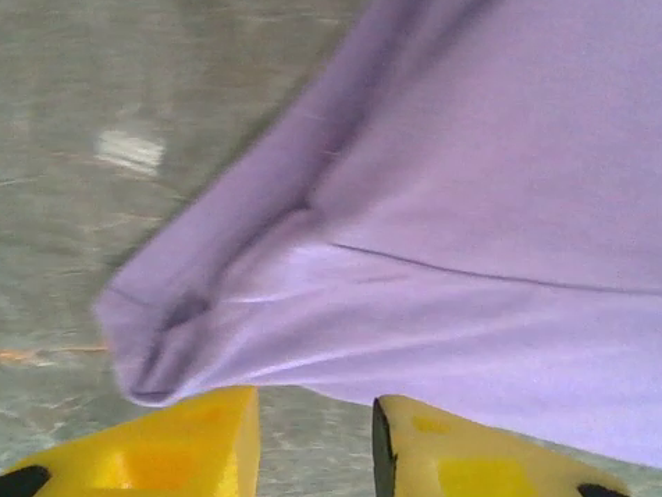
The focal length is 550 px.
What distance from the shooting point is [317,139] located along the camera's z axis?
15.3cm

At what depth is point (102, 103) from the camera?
0.141 meters

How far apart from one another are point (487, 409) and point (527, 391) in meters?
0.018

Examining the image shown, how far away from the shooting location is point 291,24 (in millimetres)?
133

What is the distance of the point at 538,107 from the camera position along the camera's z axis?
15.3 centimetres

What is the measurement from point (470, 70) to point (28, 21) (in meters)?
0.113

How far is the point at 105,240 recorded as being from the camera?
16.6cm

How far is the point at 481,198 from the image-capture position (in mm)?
170

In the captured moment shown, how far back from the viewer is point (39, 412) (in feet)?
0.691

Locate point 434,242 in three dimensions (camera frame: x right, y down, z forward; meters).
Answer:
(0.033, -0.002, 0.178)

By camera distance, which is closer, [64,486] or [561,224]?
[64,486]

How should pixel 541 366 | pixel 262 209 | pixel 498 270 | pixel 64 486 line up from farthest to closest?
pixel 541 366 > pixel 498 270 > pixel 262 209 > pixel 64 486

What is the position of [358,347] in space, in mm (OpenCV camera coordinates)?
(9, 34, 192)

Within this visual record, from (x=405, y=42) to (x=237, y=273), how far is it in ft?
0.287

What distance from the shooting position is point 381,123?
151 millimetres

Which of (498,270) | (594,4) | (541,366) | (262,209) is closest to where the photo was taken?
(594,4)

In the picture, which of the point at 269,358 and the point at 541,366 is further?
the point at 541,366

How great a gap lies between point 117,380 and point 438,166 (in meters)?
0.140

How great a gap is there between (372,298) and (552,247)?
6.2 cm

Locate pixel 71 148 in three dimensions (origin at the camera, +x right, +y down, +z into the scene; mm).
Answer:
(-72, -28, 148)

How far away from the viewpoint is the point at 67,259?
6.66 inches
